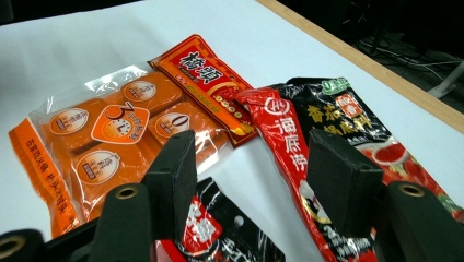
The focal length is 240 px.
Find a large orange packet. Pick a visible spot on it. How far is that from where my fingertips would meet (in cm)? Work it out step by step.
Where the fingertips would meet: pixel (250, 144), depth: about 11.2 cm
Large orange packet: pixel (111, 135), depth: about 23.5 cm
Ahead = object depth - fingertip depth = 23.5 - 11.2 = 12.3 cm
Right of the fingertips: about -12.8 cm
Down from the fingertips: about -0.2 cm
Distance = sqrt(ahead^2 + right^2 + down^2) = sqrt(12.3^2 + (-12.8)^2 + (-0.2)^2) = 17.8 cm
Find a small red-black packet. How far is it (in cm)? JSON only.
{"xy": [219, 229], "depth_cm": 19.9}
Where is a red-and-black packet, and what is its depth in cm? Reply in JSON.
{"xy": [329, 121], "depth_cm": 27.1}
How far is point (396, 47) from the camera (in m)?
1.713
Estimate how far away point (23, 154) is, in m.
0.234
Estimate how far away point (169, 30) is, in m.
0.406
